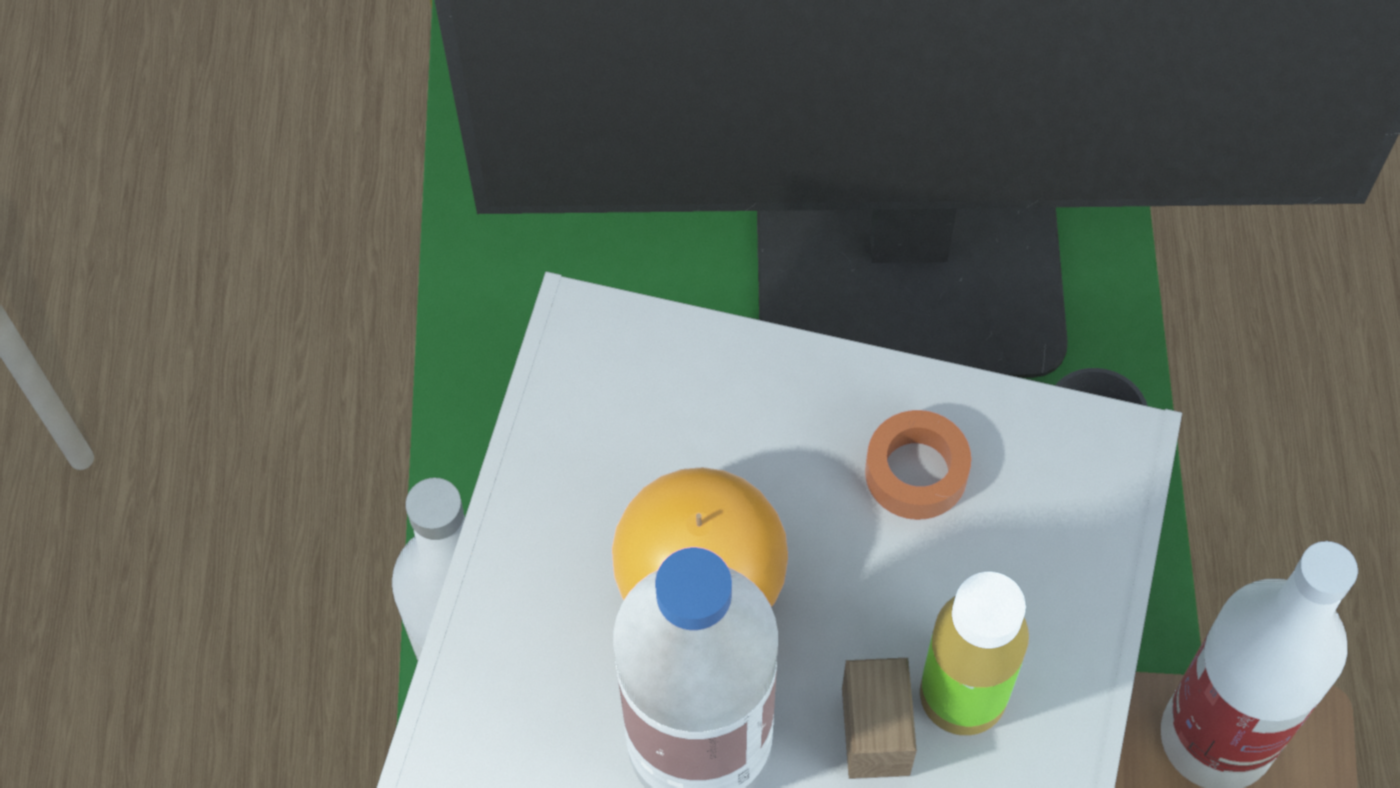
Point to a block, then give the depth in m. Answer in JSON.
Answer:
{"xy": [878, 718], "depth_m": 1.014}

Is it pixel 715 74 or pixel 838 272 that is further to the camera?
pixel 838 272

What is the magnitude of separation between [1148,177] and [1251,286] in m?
1.189

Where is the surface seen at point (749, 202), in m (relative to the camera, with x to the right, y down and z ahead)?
(0.034, -0.131, 1.523)

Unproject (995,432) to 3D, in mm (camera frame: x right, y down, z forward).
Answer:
(149, 19, 1124)

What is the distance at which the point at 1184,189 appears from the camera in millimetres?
1511

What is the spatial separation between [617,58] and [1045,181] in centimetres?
31.9

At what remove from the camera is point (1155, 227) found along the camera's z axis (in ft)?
8.761

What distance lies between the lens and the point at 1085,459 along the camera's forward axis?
43.99 inches

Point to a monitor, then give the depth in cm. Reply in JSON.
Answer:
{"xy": [920, 135], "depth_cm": 144.8}

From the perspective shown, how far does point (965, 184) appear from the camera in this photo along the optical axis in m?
1.504

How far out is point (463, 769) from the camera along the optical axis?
105.1cm

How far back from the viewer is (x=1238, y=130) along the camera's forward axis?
1.445 metres

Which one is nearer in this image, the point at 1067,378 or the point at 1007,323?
the point at 1067,378

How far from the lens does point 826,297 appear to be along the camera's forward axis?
1.609m

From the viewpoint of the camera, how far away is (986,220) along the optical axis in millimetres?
1635

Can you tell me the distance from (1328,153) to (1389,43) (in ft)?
0.412

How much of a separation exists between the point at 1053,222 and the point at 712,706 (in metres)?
0.809

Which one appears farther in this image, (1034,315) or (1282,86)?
(1034,315)
